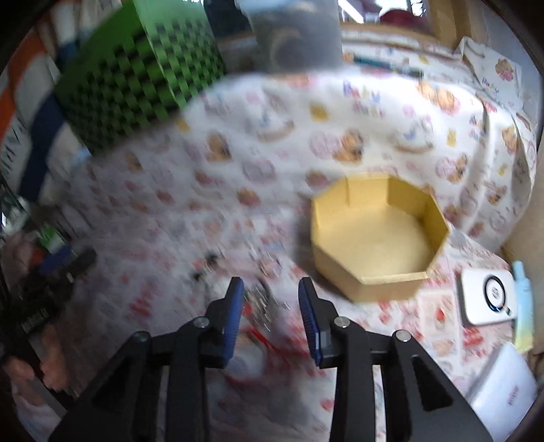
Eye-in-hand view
1. How far is the surface at (299, 82) from where the picture was taken? Reply in plain English.
Roughly 13.4 centimetres.
2. Distance from camera: which is greater, the surface at (380, 127) or the surface at (354, 149)? Reply in plain English.
I think the surface at (354, 149).
3. The surface at (313, 122) — depth? Reply in plain English.
Close to 16.3 centimetres.
